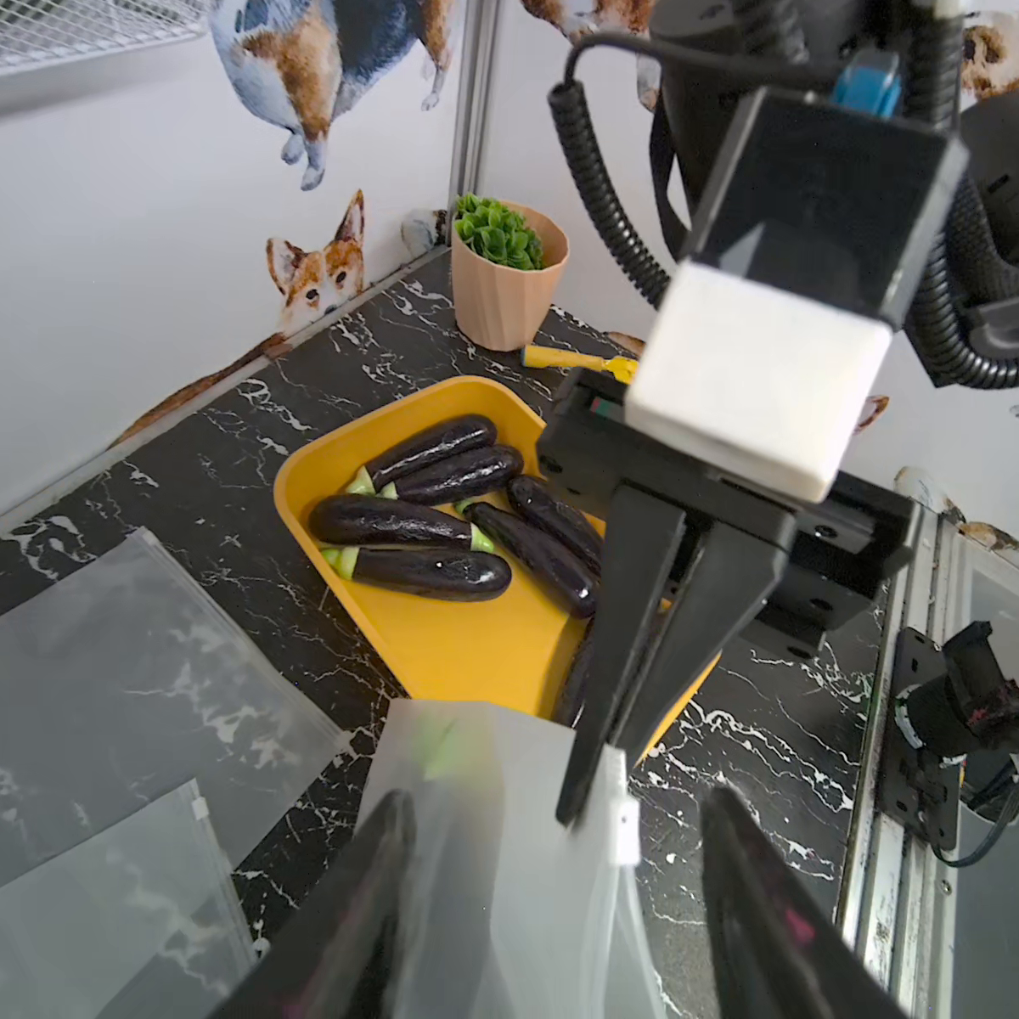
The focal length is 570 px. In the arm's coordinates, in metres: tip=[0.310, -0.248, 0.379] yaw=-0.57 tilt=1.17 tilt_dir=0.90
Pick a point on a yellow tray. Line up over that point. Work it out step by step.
Yellow tray: pixel (492, 649)
Where the gripper would land: (425, 949)
Offset right in the image ~ 0.026 m
Offset up in the image ~ 0.193 m
Image right, in the arm's axes = (cos(yaw), sin(yaw)) = (cos(-0.57), sin(-0.57)) = (0.842, -0.540)
Image up, in the arm's axes = (-sin(yaw), cos(yaw)) = (0.540, 0.842)
Move = offset right * image right + offset up * image up = 0.026 * (0.842, -0.540) + 0.193 * (0.540, 0.842) = (0.126, 0.148) m
Target = tip + move = (0.310, -0.248) + (0.126, 0.148) = (0.436, -0.100) m
Distance to move = sqrt(0.126**2 + 0.148**2) = 0.194 m
Lined up to begin with (within 0.02 m)? 0.194 >= 0.02, so no
